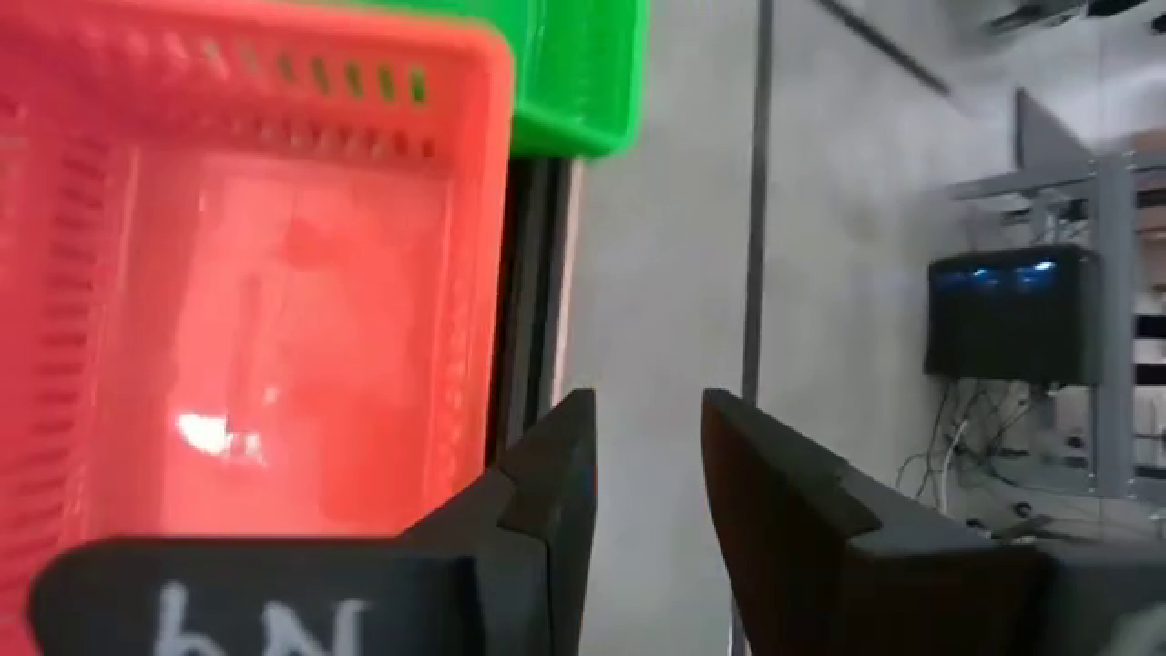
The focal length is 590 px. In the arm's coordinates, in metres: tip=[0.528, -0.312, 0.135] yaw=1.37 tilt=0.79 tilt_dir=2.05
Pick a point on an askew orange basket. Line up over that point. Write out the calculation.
Askew orange basket: pixel (257, 144)
Spot straight below the gripper: (379, 410)
Error right in the picture: about -0.046 m
Error up in the picture: about 0.090 m
Picture right, in the arm's axes = (cos(yaw), sin(yaw)) = (cos(1.37), sin(1.37)) = (0.199, 0.980)
Picture up, in the arm's axes = (-sin(yaw), cos(yaw)) = (-0.980, 0.199)
Move = error right * picture right + error up * picture up = -0.046 * (0.199, 0.980) + 0.090 * (-0.980, 0.199) = (-0.097, -0.027) m
Target = tip + move = (0.528, -0.312) + (-0.097, -0.027) = (0.431, -0.339) m
Distance to move = sqrt((-0.097)^2 + (-0.027)^2) = 0.101 m
Lined up before the move (within 0.02 m)? 0.101 >= 0.02, so no
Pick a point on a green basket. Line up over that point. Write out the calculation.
Green basket: pixel (576, 39)
Spot straight below the gripper: (379, 410)
Error right in the picture: about 0.071 m
Error up in the picture: about 0.162 m
Picture right, in the arm's axes = (cos(yaw), sin(yaw)) = (cos(1.37), sin(1.37)) = (0.199, 0.980)
Picture up, in the arm's axes = (-sin(yaw), cos(yaw)) = (-0.980, 0.199)
Move = error right * picture right + error up * picture up = 0.071 * (0.199, 0.980) + 0.162 * (-0.980, 0.199) = (-0.145, 0.102) m
Target = tip + move = (0.528, -0.312) + (-0.145, 0.102) = (0.383, -0.210) m
Distance to move = sqrt((-0.145)^2 + 0.102^2) = 0.177 m
Lined up before the move (within 0.02 m)? 0.177 >= 0.02, so no
